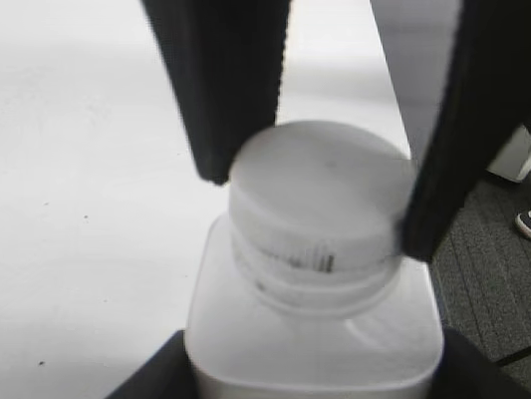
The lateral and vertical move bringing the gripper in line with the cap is 0.0 in to the right and 1.9 in up.
